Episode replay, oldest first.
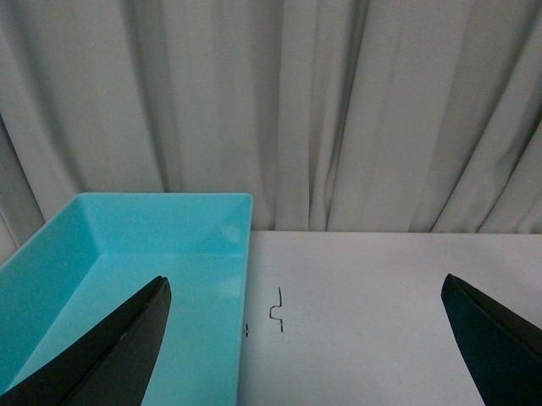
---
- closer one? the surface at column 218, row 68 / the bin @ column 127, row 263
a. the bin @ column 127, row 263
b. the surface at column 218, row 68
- b
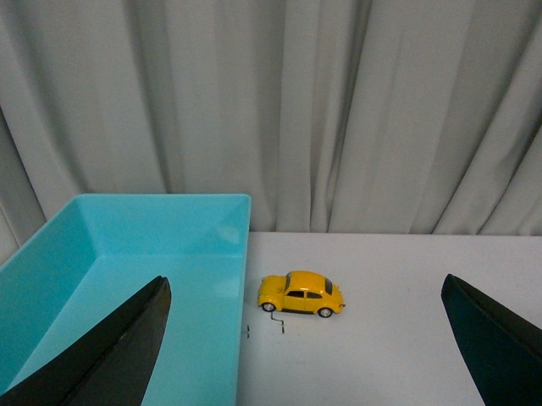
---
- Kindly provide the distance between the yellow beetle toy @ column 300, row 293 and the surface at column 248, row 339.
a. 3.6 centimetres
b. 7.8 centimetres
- b
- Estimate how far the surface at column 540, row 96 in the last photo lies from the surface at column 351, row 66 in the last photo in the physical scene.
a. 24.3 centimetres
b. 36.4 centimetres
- a
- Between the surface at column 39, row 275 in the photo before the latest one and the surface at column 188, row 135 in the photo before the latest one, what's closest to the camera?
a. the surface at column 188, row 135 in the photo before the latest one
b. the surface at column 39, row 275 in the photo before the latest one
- b
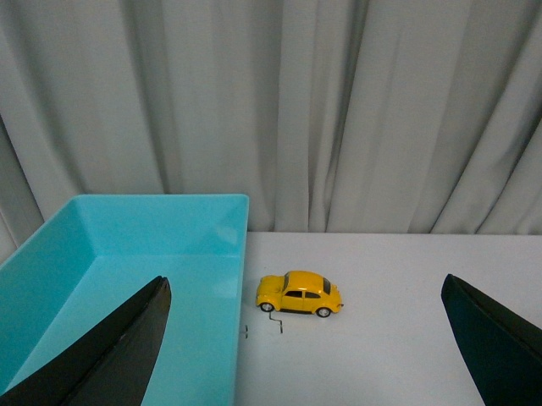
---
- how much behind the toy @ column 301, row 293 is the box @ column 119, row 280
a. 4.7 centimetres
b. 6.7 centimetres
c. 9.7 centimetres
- b
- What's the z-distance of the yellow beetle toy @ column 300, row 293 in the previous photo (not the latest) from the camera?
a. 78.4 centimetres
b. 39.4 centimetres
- b
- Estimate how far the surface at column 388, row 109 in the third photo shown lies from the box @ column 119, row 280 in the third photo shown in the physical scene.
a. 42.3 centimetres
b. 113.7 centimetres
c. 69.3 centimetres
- a
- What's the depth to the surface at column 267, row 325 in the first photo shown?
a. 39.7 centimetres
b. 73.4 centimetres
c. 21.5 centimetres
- a
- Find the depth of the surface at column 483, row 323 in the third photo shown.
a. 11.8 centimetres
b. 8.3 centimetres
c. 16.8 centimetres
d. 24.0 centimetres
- b
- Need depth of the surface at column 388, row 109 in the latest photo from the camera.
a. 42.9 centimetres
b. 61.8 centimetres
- a
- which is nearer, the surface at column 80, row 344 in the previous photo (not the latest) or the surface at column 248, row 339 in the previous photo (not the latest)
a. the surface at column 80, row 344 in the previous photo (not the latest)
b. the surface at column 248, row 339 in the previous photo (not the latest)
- a
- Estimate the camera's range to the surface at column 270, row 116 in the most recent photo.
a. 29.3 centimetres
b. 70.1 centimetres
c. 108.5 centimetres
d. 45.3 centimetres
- d
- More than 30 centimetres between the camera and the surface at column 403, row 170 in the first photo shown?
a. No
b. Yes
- b
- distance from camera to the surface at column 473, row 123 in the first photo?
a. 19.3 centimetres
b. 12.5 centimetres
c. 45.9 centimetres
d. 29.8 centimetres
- c
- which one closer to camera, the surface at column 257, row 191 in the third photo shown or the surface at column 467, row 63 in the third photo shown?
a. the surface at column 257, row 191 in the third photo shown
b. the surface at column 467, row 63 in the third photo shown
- b
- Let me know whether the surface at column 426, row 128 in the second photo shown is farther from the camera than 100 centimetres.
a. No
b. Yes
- a
